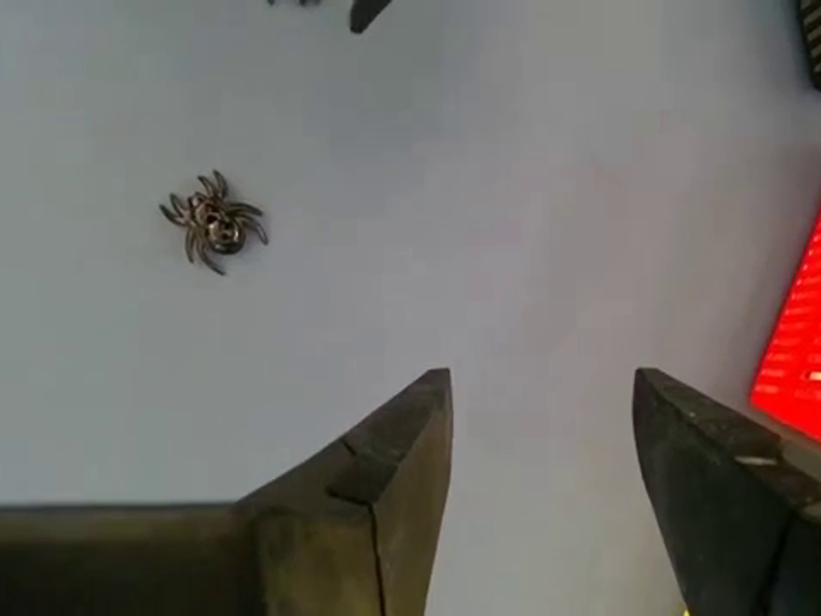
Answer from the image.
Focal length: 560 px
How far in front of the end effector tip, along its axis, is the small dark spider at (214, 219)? Looks like 8.8 centimeters.
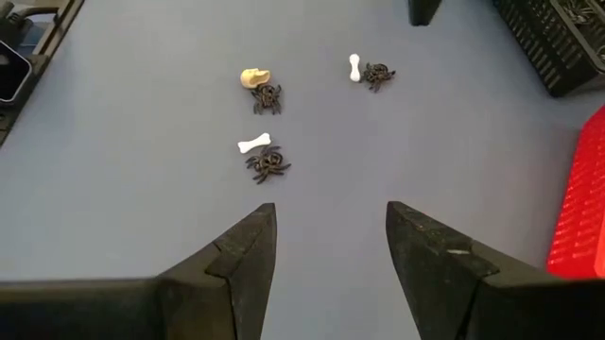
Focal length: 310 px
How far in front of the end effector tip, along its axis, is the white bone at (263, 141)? Looks like 13.9 centimeters.
